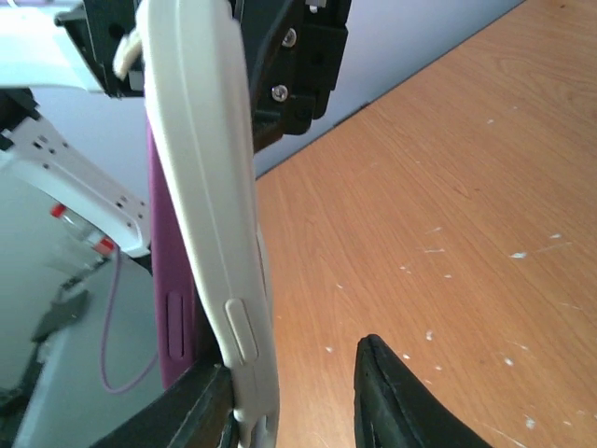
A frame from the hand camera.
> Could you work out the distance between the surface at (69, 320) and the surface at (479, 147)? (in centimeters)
88.0 cm
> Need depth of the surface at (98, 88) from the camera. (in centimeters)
26.4 cm
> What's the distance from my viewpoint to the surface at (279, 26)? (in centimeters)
11.2 cm
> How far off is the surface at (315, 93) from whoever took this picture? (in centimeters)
17.0 cm
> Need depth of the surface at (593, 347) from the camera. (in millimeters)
289 mm
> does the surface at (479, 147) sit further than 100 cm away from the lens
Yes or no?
no
